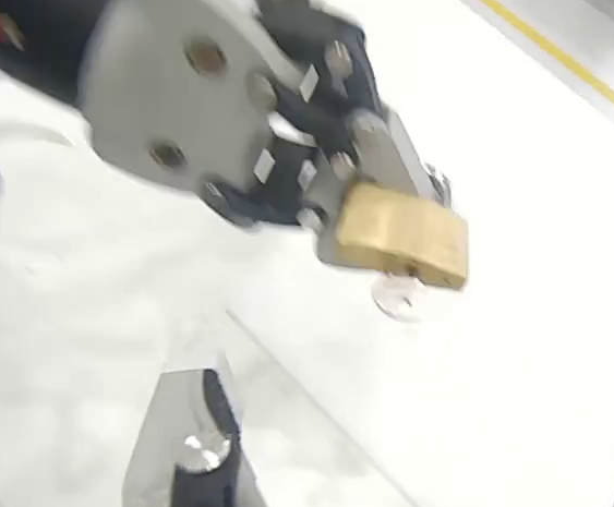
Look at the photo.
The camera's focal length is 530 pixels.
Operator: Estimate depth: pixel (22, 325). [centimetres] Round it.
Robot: Estimated at 32 centimetres.
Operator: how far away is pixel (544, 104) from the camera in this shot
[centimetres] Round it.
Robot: The depth is 53 centimetres.
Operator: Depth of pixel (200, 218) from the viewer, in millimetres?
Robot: About 372 millimetres from the camera.
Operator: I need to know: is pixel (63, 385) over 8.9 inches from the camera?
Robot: Yes
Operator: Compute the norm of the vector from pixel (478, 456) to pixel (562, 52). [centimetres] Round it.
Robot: Best guess: 226 centimetres.
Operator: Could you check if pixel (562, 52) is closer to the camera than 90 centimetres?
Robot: No
